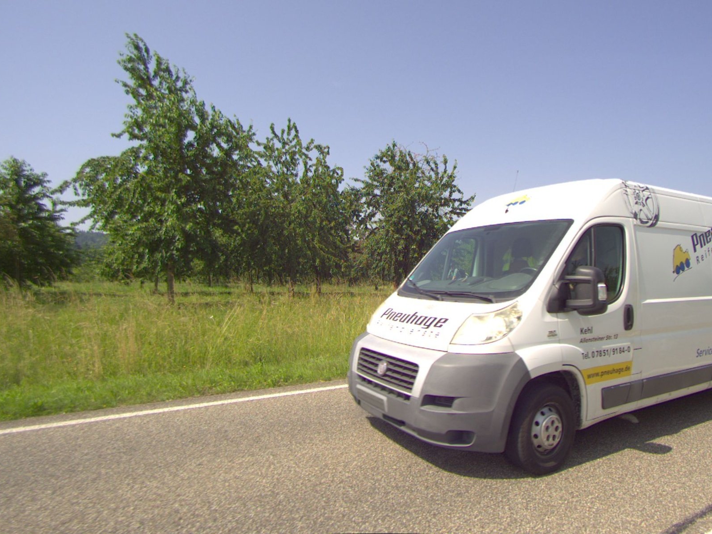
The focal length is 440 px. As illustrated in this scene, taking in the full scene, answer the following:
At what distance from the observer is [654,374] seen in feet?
13.2

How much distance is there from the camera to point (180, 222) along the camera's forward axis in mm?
13173

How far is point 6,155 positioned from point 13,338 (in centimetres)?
1388

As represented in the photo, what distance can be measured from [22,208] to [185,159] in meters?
7.86

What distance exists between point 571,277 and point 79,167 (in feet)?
56.3

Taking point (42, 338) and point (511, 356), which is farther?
point (42, 338)

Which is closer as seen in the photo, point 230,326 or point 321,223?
point 230,326

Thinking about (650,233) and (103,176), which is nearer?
(650,233)

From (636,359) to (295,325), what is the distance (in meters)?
6.34

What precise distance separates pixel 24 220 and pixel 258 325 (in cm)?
1501

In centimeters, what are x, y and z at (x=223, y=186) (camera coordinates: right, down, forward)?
(-517, -304, 1756)

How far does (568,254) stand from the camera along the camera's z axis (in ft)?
19.5

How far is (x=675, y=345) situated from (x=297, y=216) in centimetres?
1692

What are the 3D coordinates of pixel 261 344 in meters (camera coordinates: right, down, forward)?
(-1.79, 1.42, 8.46)

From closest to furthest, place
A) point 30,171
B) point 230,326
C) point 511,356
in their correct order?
point 511,356, point 230,326, point 30,171

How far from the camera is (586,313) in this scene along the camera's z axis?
12.9 feet

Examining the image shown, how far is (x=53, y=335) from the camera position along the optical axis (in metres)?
8.08

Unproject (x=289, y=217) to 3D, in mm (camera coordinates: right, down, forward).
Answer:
(-2741, -1973, 18472)

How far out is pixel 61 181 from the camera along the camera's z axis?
631 inches

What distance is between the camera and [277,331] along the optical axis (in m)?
9.17

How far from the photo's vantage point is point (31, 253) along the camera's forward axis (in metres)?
18.4

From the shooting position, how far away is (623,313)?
386 cm

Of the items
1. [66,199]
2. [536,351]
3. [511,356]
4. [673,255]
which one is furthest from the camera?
[66,199]
